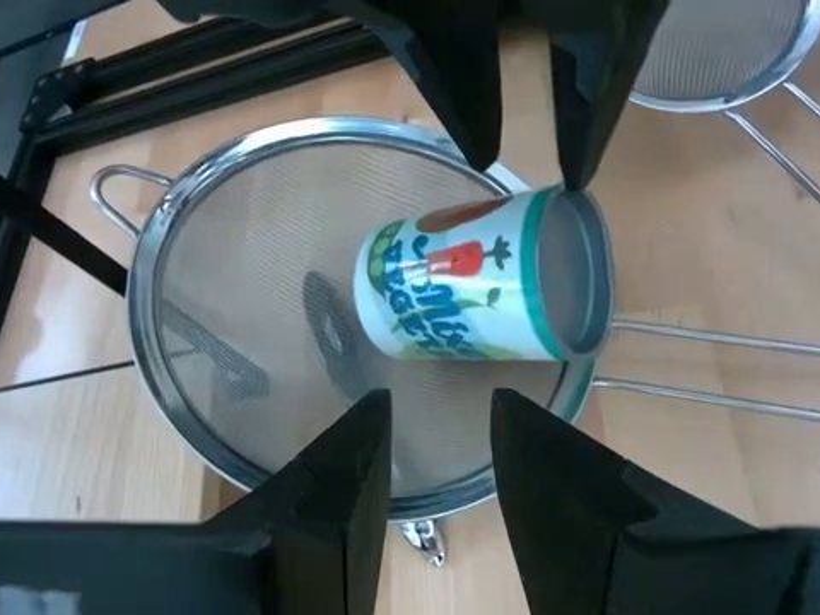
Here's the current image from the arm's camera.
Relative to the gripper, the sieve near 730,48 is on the right.
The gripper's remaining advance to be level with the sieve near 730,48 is 17.8 centimeters.
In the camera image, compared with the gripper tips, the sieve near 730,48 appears higher.
